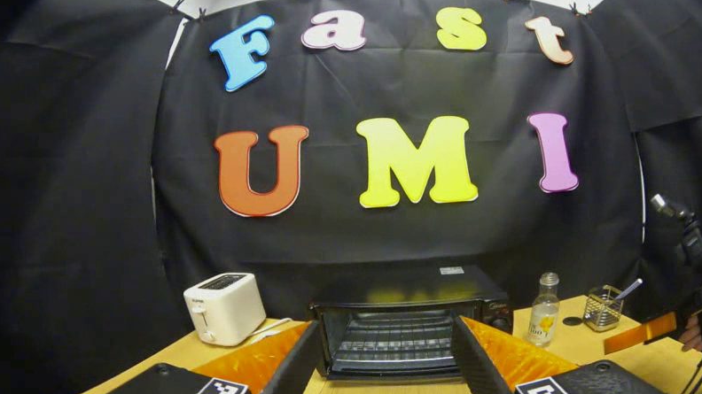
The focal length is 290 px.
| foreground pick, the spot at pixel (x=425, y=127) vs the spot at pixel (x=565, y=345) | the spot at pixel (x=565, y=345) |
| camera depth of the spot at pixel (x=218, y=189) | 31 inches |
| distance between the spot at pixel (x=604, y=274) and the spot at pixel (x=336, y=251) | 34 inches |
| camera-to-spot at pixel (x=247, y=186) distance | 31 inches |
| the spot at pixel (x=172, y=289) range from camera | 29 inches |
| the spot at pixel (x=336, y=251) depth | 29 inches |
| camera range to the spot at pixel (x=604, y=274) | 24 inches |
